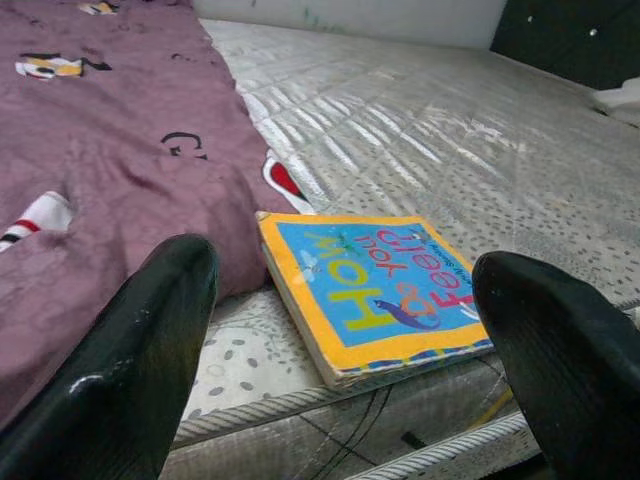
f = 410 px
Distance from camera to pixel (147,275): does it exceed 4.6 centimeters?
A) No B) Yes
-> B
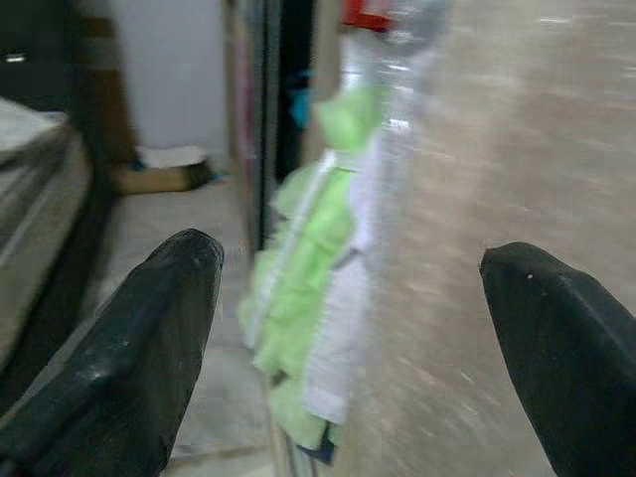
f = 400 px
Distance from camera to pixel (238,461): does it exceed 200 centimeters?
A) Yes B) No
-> B
